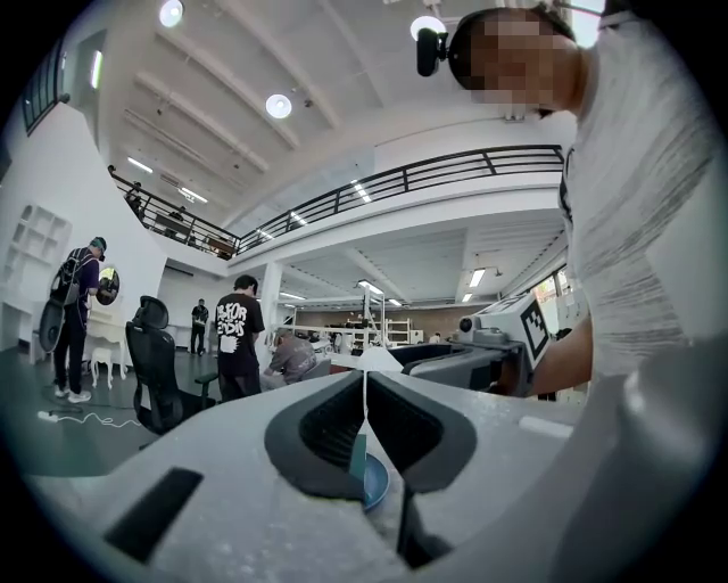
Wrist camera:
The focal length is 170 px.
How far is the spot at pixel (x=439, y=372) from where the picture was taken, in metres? Looks like 0.11 m.
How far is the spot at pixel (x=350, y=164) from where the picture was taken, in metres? Looks like 4.82 m.
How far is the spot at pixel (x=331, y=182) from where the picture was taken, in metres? Looks like 5.15 m.
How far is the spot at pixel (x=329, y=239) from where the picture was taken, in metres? Looks like 2.64 m.
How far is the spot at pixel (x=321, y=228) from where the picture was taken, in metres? Looks like 2.66 m.
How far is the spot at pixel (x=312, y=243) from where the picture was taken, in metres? Looks like 2.82 m.
